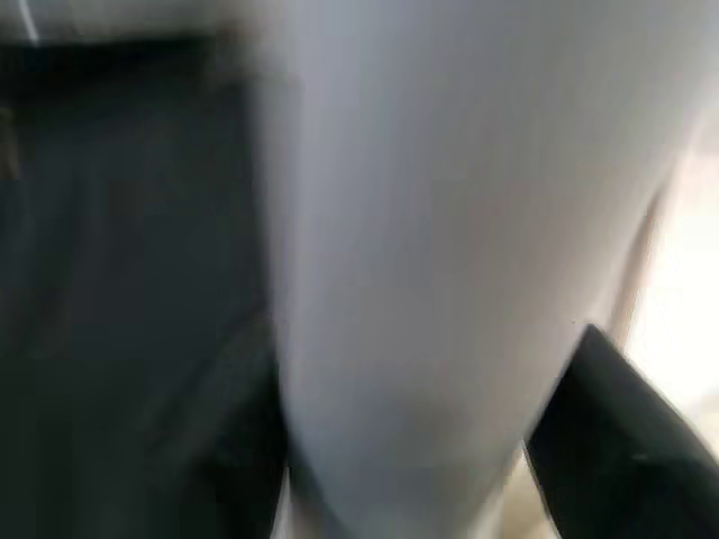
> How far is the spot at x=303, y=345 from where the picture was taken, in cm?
5.8
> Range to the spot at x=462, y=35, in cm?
4.6
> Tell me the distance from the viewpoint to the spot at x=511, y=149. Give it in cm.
5.2
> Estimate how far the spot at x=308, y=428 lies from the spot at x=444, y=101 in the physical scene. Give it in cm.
4.6
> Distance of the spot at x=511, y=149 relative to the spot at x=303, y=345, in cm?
3.4
